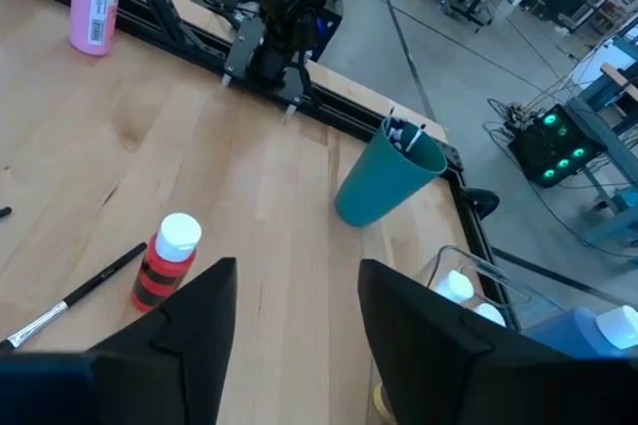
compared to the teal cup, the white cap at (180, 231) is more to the left in this shot.
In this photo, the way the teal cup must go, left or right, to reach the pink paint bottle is left.
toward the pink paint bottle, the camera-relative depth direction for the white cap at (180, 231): farther
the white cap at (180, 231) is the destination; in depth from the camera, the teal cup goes closer
